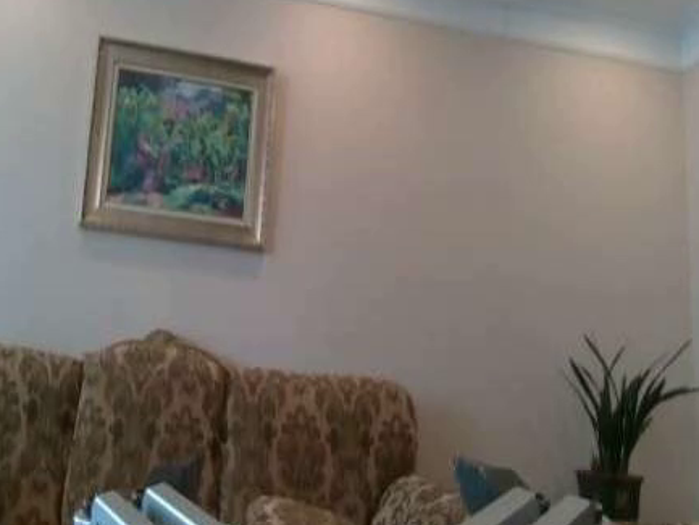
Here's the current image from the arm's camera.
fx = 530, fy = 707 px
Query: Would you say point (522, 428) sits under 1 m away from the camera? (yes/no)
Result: No
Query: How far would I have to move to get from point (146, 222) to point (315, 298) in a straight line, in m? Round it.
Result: Approximately 0.8 m.
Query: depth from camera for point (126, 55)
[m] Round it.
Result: 2.3 m from the camera.
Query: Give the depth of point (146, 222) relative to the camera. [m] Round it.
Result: Close to 2.2 m.
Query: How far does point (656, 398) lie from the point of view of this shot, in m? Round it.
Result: About 2.2 m.
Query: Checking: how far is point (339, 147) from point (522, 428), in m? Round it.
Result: The distance is about 1.3 m.
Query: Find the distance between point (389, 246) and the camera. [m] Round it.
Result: 2.5 m.
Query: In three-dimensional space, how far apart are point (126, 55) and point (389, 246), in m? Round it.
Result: Estimated: 1.3 m.
